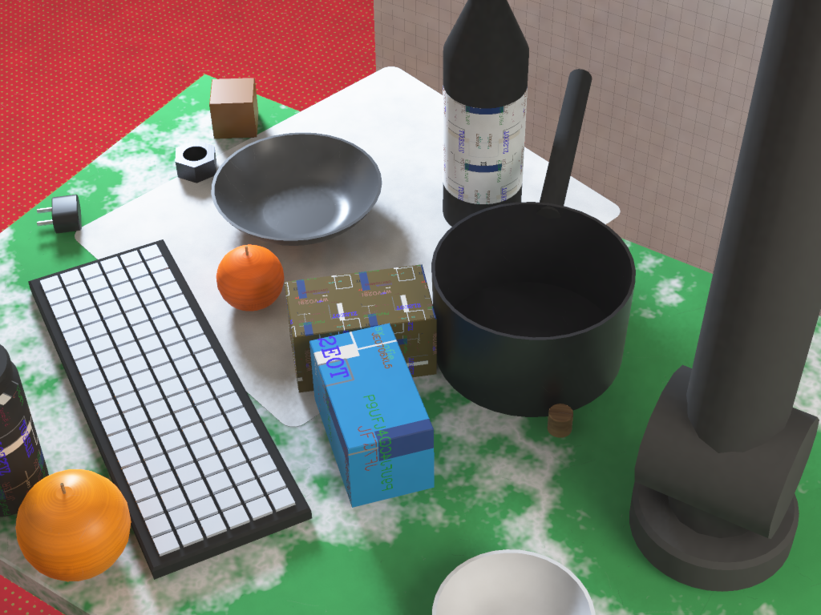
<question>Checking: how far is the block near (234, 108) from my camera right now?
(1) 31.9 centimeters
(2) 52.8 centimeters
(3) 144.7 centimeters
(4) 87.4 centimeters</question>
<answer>(3)</answer>
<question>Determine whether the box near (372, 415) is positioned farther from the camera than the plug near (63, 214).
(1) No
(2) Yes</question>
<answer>(1)</answer>
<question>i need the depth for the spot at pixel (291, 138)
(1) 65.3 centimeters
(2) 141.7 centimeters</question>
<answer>(2)</answer>
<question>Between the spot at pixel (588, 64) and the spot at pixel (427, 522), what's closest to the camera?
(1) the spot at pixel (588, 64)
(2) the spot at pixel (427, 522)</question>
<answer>(2)</answer>
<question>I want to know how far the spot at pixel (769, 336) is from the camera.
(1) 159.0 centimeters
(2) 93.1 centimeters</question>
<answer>(2)</answer>
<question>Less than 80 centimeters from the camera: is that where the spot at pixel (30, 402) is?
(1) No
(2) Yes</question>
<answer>(1)</answer>
